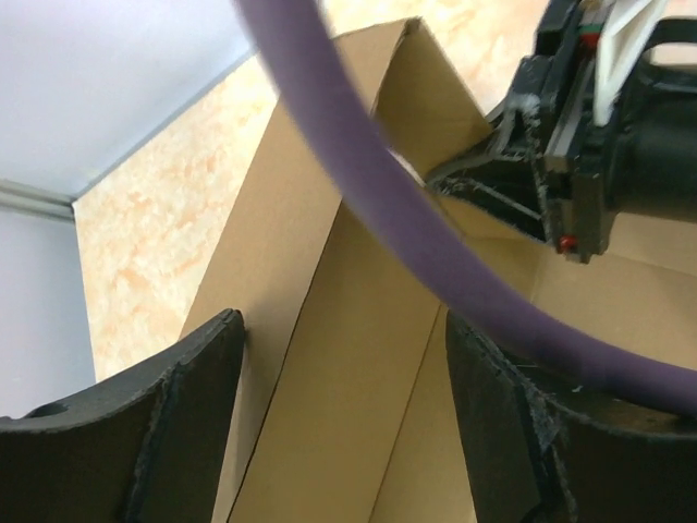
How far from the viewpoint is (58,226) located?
685mm

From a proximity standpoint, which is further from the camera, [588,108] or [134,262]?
[134,262]

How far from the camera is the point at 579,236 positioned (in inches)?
7.76

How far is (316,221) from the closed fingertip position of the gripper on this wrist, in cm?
3.3

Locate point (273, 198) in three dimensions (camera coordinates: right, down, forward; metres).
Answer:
(-0.027, -0.023, 0.172)

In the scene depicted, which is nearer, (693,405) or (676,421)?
(676,421)

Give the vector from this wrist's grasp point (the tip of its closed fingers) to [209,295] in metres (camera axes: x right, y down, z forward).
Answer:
(-0.049, -0.007, 0.022)

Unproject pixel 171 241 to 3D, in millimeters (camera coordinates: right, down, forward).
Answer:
(-207, -24, 547)

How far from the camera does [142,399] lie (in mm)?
79

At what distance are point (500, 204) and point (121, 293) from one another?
0.501 meters

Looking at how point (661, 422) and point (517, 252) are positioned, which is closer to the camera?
point (661, 422)

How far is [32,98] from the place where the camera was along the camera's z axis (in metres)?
0.510

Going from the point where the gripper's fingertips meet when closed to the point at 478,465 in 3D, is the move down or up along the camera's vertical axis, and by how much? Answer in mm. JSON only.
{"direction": "down", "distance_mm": 29}

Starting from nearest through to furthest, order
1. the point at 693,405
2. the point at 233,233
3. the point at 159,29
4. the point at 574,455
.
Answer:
the point at 574,455, the point at 693,405, the point at 233,233, the point at 159,29

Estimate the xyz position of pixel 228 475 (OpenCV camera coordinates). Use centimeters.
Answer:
(-3.4, 6.1, 13.3)

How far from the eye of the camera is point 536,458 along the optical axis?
0.079 meters

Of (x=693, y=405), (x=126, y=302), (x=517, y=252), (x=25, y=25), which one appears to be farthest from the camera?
(x=126, y=302)

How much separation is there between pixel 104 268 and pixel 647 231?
594mm

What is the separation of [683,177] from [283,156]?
5.49 inches

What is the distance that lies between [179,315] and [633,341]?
43.5 cm

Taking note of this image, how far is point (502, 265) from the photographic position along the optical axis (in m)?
0.297

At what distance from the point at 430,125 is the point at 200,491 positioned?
0.567 ft

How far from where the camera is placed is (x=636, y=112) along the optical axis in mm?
162

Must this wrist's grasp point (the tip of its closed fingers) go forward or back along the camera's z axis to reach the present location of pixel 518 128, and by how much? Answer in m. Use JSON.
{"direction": "forward", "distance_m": 0.032}

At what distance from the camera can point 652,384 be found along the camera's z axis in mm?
95

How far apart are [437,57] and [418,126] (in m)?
0.044

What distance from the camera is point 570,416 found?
0.069 metres
